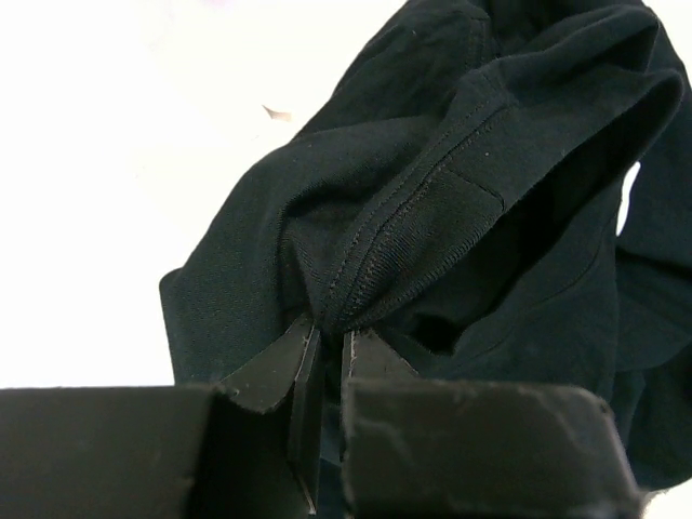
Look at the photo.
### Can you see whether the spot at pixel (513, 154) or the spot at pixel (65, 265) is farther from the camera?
the spot at pixel (65, 265)

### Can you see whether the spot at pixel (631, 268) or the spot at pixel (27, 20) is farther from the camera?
the spot at pixel (27, 20)

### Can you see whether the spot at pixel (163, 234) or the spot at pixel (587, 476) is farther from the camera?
the spot at pixel (163, 234)

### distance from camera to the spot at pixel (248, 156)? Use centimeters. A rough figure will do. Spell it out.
thirty-two centimetres

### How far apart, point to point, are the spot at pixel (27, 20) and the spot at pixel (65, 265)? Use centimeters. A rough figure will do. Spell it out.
twenty-one centimetres

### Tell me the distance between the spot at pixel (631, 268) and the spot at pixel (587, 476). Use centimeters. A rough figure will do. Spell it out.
twenty-seven centimetres

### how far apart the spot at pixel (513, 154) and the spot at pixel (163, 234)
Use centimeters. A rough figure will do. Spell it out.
twenty-eight centimetres

